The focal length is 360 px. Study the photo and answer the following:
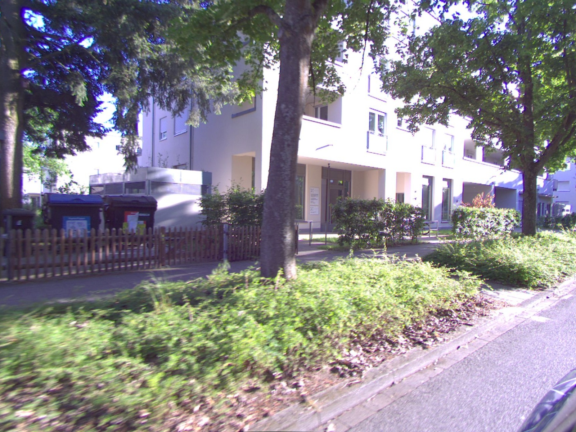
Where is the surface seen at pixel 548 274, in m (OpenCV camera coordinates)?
(5.64, 1.22, 7.99)

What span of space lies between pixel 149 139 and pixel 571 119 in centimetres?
2193

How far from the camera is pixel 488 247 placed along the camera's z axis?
8.82m

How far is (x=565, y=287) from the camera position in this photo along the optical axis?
303 inches

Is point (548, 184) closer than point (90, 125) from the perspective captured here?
No

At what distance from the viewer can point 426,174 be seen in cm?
2362

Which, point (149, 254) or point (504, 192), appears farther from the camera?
point (504, 192)

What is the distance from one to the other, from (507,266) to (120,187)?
1268 centimetres

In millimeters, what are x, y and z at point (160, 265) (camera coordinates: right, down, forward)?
(-2623, 969, 7270)

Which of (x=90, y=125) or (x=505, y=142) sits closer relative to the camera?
(x=505, y=142)

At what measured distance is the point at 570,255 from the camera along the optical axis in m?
10.00

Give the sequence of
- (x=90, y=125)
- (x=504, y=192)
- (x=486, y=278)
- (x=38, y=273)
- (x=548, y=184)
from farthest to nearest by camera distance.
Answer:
(x=548, y=184) > (x=504, y=192) > (x=90, y=125) > (x=486, y=278) > (x=38, y=273)

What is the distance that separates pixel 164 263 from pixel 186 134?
13.6m

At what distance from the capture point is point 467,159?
90.3 feet

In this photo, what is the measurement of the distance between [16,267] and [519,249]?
10.4m

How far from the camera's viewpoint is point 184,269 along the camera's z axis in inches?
279

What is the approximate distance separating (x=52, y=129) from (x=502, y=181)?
33.9m

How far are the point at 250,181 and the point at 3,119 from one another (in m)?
9.44

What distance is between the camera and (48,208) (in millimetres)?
8428

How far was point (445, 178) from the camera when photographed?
2549cm

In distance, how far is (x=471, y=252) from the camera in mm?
9300

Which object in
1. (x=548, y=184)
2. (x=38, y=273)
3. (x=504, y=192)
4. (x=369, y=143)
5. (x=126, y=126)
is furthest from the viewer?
(x=548, y=184)

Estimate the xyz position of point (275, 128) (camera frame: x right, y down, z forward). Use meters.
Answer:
(-0.17, -1.10, 4.63)
